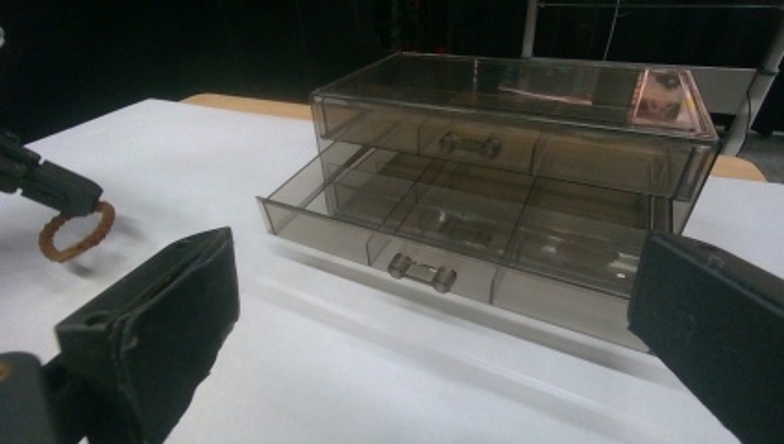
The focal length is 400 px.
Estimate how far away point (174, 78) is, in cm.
121.2
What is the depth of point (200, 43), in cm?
133.4
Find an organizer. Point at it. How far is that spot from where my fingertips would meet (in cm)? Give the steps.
Where the fingertips would meet: at (423, 245), depth ≈ 11.2 cm
Organizer: at (494, 178), depth ≈ 25.6 cm
Forward = object depth − fingertip depth = 25.6 − 11.2 = 14.4 cm
Right of the fingertips ≈ 5.7 cm
Down from the fingertips ≈ -3.4 cm
Total distance = √(forward² + right² + down²) = √(14.4² + 5.7² + (-3.4)²) = 15.9 cm
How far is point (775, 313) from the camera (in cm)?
5.9
